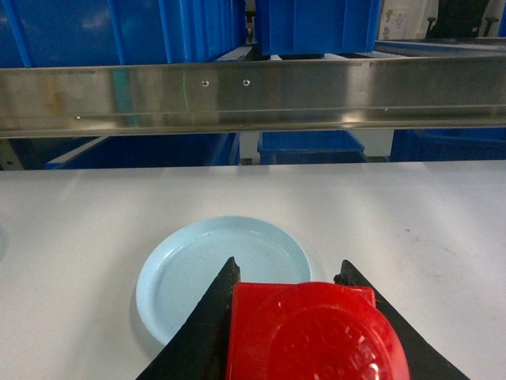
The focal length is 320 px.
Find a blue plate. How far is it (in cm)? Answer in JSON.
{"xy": [183, 265], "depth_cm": 37.0}
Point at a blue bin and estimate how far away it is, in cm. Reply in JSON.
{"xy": [292, 27], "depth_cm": 85.2}
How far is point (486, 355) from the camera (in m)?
0.287
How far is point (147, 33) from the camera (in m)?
0.411
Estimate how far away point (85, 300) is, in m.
0.340
